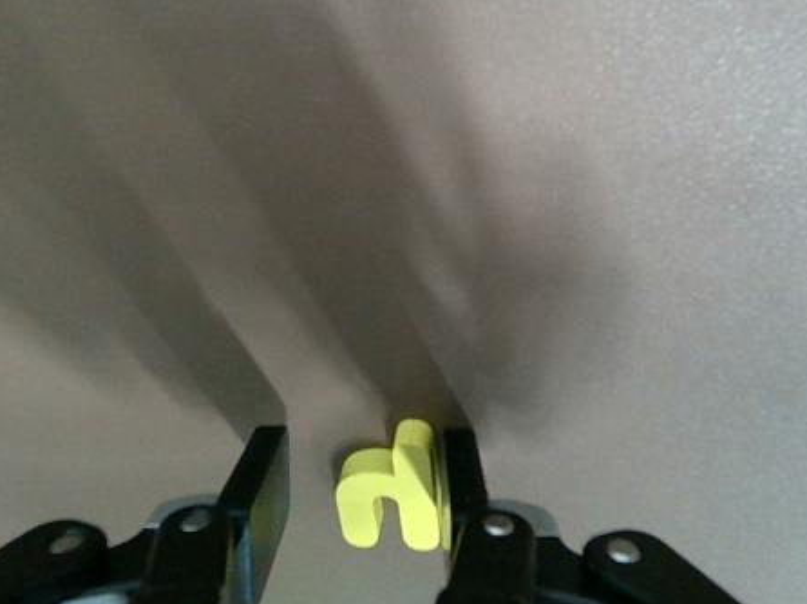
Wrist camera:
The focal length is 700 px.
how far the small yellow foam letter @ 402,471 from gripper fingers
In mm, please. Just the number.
20
